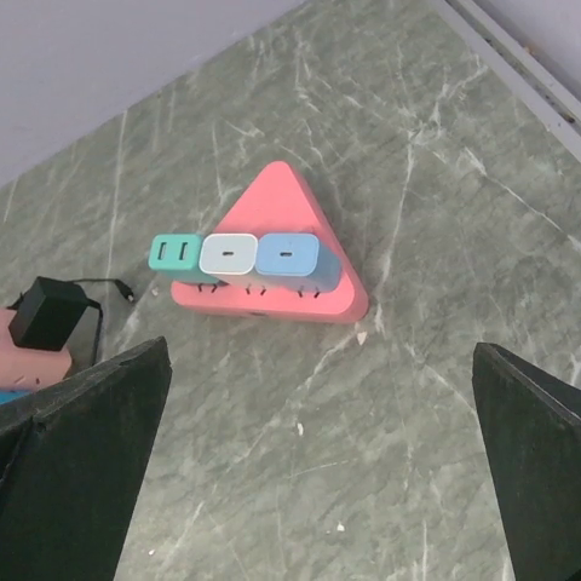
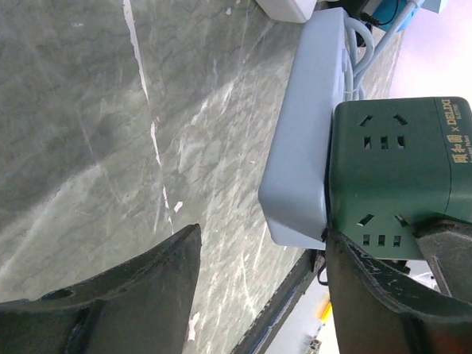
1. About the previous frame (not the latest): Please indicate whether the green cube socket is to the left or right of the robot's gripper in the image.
Left.
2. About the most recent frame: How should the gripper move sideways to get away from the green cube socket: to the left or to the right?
Left.
